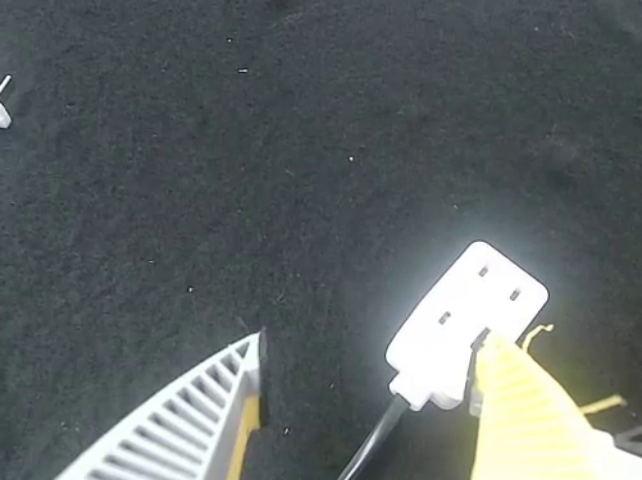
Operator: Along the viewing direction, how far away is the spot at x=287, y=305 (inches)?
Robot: 7.8 in or so.
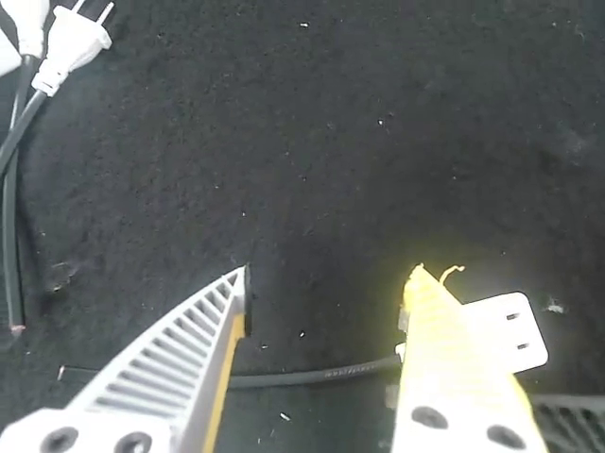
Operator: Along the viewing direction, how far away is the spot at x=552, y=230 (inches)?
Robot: 8.2 in or so.
